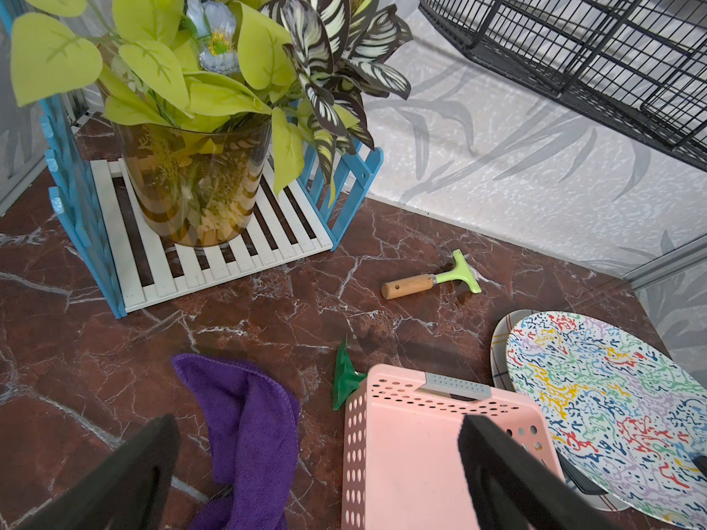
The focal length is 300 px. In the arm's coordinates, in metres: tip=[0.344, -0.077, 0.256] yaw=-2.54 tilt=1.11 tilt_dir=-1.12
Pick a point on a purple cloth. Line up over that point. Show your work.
Purple cloth: at (249, 407)
Spot straight below the gripper: (245, 468)
Error right in the picture ≈ -0.002 m
Error up in the picture ≈ 0.047 m
Picture right, in the arm's axes = (cos(yaw), sin(yaw)) = (cos(-2.54), sin(-2.54)) = (-0.824, -0.566)
Picture up, in the arm's axes = (-sin(yaw), cos(yaw)) = (0.566, -0.824)
Move = error right × picture right + error up × picture up = -0.002 × (-0.824, -0.566) + 0.047 × (0.566, -0.824) = (0.028, -0.038) m
New position = tip + move = (0.344, -0.077) + (0.028, -0.038) = (0.372, -0.115) m
Length of the move = √(0.028² + (-0.038)²) = 0.047 m
Lined up before moving (within 0.02 m)? 0.047 ≥ 0.02, so no
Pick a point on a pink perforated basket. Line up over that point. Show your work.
Pink perforated basket: at (403, 470)
Spot straight below the gripper: (245, 468)
Error right in the picture ≈ 0.174 m
Error up in the picture ≈ 0.003 m
Picture right, in the arm's axes = (cos(yaw), sin(yaw)) = (cos(-2.54), sin(-2.54)) = (-0.824, -0.566)
Picture up, in the arm's axes = (-sin(yaw), cos(yaw)) = (0.566, -0.824)
Move = error right × picture right + error up × picture up = 0.174 × (-0.824, -0.566) + 0.003 × (0.566, -0.824) = (-0.142, -0.101) m
New position = tip + move = (0.344, -0.077) + (-0.142, -0.101) = (0.202, -0.178) m
Length of the move = √((-0.142)² + (-0.101)²) = 0.174 m
Lined up before moving (within 0.02 m)? 0.174 ≥ 0.02, so no
